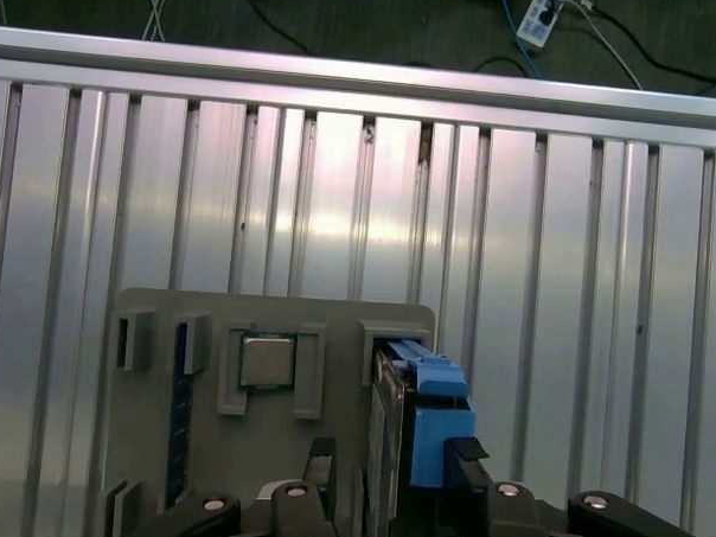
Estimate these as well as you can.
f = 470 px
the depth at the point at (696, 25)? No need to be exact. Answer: 121 centimetres.
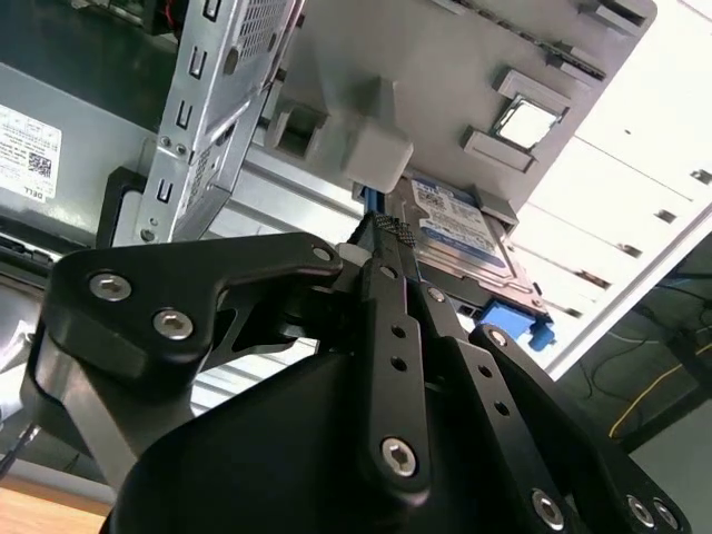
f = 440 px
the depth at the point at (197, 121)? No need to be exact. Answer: 18 centimetres.
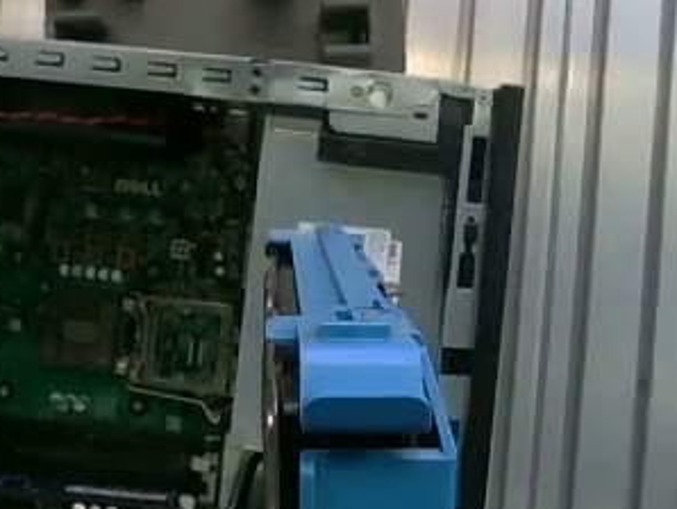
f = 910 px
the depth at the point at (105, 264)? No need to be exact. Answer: 50 centimetres.
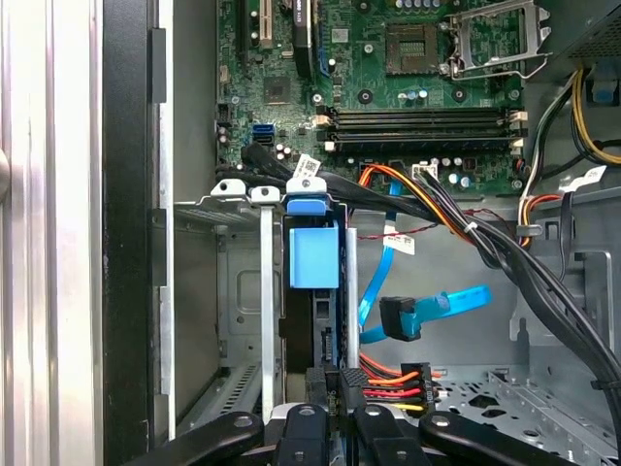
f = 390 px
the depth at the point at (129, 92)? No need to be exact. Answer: 15 centimetres.
